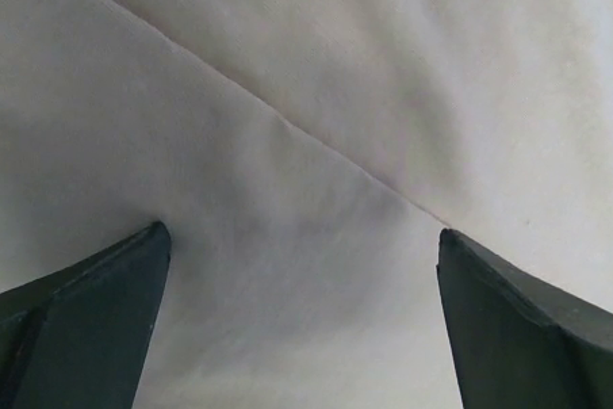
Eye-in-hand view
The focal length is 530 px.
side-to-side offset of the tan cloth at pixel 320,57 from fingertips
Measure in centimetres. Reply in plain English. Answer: Maybe 0.5 cm to the right.
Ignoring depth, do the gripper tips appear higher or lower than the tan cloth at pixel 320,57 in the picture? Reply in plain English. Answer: In the picture, the gripper tips appear lower than the tan cloth at pixel 320,57.
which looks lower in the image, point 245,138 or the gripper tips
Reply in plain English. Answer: In the image, the gripper tips appear lower than point 245,138.
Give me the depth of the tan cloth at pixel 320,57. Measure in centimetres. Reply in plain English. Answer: Around 14.9 cm.
